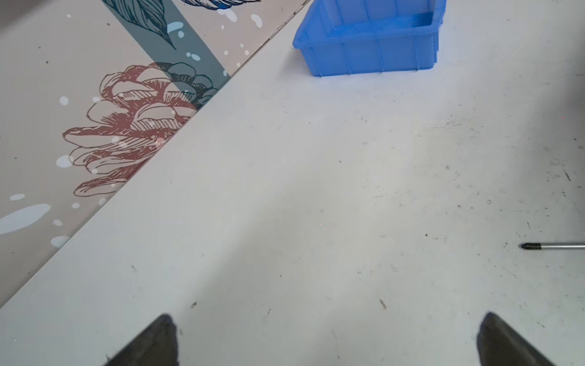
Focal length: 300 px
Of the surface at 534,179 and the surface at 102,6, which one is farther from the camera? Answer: surface at 102,6
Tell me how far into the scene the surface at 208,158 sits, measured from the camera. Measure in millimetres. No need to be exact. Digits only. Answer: 456
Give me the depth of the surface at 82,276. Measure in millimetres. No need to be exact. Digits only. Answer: 431
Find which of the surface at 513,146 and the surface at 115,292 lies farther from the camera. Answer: surface at 115,292
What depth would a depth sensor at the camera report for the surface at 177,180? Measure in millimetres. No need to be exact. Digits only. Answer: 458
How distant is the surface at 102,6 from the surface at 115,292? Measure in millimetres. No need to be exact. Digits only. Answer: 363
